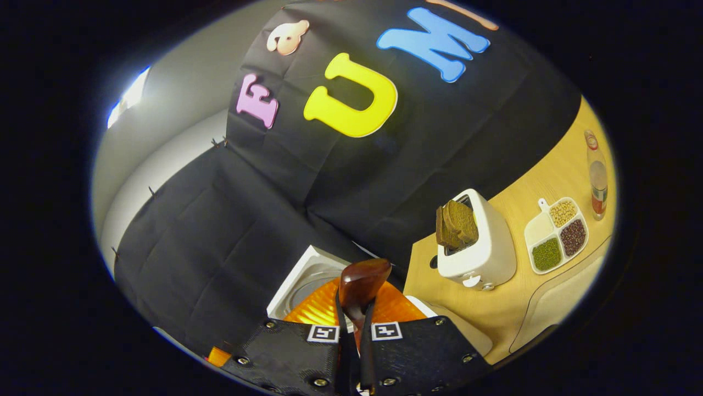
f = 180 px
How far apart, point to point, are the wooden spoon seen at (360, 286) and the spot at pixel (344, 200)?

0.687 meters

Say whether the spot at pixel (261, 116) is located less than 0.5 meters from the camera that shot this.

No

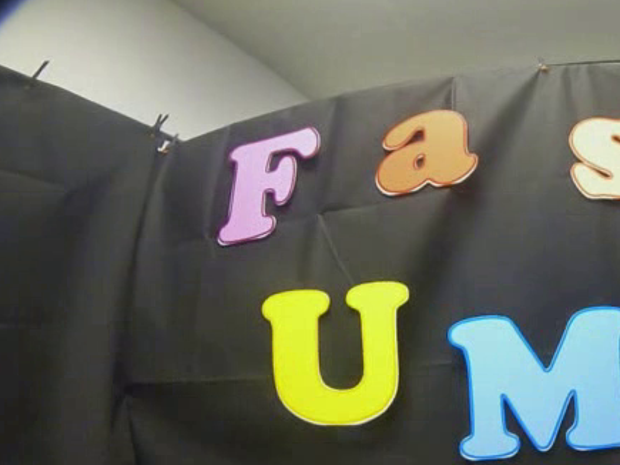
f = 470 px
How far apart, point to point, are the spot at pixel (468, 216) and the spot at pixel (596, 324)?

0.385 meters

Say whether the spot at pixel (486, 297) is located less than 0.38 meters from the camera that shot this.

No

